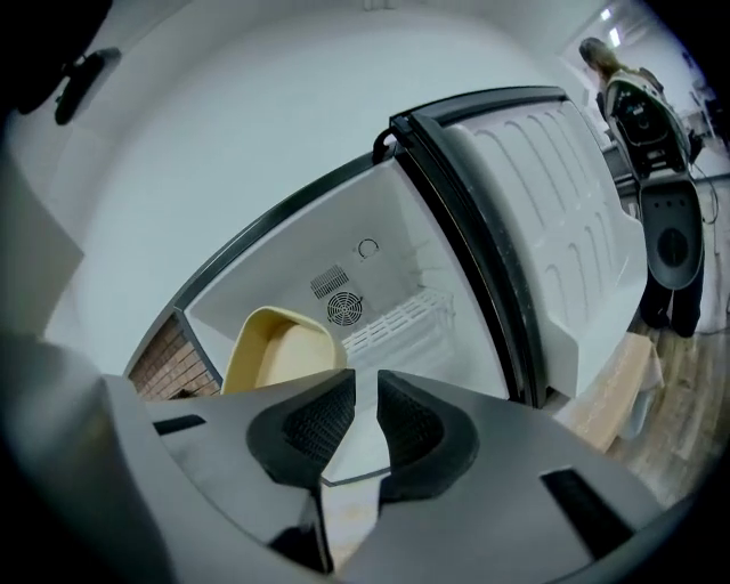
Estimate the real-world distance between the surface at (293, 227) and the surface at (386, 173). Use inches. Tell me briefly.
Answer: Approximately 5.3 inches.
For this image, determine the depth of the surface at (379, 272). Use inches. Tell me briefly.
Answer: Approximately 16.2 inches.
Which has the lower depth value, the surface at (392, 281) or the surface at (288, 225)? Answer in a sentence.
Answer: That would be the surface at (288, 225).
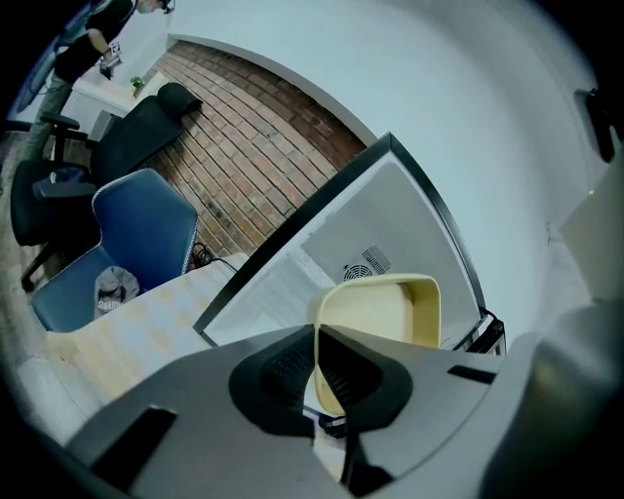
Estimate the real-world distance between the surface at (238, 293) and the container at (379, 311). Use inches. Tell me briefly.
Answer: Approximately 7.6 inches.
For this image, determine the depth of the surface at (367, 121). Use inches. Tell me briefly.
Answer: Approximately 16.4 inches.
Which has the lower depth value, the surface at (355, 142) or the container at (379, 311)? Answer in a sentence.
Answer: That would be the container at (379, 311).
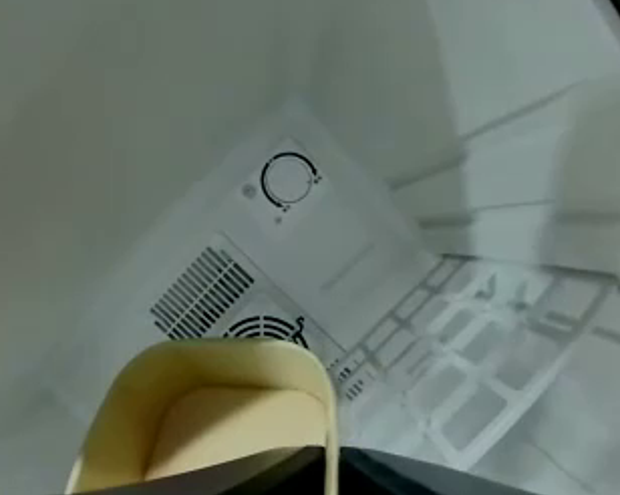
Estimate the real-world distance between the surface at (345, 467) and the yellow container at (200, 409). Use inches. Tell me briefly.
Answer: Approximately 3.5 inches.
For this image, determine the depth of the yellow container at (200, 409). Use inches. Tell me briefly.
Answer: Approximately 5.4 inches.
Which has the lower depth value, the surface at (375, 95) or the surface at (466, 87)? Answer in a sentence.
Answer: That would be the surface at (466, 87).
